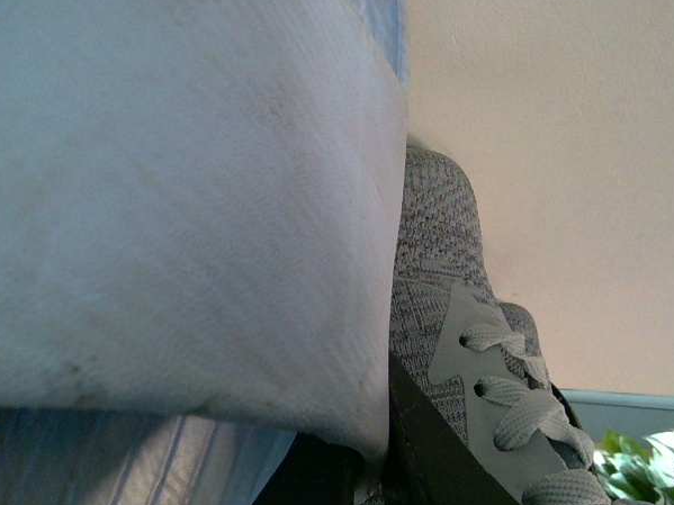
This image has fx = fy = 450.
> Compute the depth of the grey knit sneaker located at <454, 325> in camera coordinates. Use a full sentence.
The estimated depth of the grey knit sneaker located at <454, 325> from the camera is 0.127 m.
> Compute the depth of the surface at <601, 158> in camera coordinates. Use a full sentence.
The estimated depth of the surface at <601, 158> from the camera is 0.176 m.
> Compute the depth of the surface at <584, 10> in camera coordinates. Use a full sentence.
The estimated depth of the surface at <584, 10> from the camera is 0.132 m.
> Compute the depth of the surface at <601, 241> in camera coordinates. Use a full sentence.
The estimated depth of the surface at <601, 241> from the camera is 0.222 m.
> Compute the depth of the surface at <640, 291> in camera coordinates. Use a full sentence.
The estimated depth of the surface at <640, 291> from the camera is 0.257 m.
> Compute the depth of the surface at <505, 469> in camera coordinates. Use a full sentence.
The estimated depth of the surface at <505, 469> from the camera is 0.101 m.
